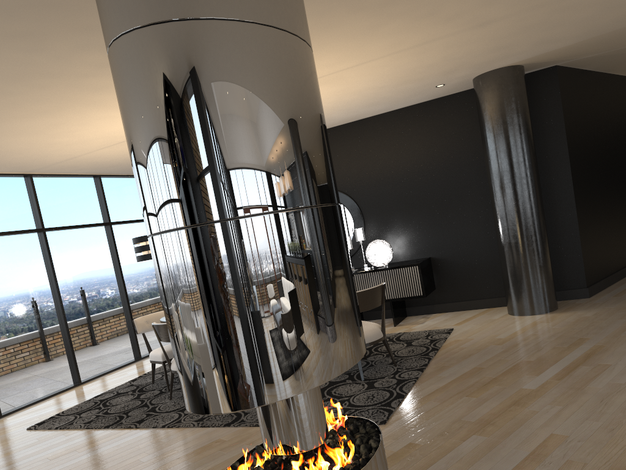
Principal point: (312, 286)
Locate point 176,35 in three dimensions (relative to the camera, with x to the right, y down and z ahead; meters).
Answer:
(-0.40, -0.73, 1.58)

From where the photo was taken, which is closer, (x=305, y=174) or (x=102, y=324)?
(x=305, y=174)

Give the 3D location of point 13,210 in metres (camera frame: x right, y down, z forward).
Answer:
(-3.61, -0.92, 6.49)

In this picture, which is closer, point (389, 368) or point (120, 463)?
point (120, 463)

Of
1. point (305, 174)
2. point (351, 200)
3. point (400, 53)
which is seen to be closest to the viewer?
point (305, 174)

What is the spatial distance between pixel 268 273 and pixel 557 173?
571 cm

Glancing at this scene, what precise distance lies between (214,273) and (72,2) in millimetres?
1949

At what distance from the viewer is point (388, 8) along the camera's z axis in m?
3.55

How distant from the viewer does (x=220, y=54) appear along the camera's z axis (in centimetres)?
162

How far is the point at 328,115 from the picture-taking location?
6.63m

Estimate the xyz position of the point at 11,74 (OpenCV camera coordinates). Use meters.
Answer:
(-1.93, -1.36, 3.45)

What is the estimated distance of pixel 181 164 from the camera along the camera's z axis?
1610 mm

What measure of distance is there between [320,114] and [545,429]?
7.64 feet

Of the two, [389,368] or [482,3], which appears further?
[389,368]

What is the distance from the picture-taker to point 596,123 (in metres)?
6.90

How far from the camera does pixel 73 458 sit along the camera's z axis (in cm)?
424

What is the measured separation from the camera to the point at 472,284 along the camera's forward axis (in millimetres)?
6996

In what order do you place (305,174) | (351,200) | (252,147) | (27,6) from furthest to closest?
(351,200), (27,6), (305,174), (252,147)

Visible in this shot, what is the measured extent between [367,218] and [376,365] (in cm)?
281

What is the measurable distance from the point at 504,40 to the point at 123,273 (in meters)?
5.82

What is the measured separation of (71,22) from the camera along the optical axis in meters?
2.91

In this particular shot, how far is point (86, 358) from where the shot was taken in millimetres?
7171

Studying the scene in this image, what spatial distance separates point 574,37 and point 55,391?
695 cm
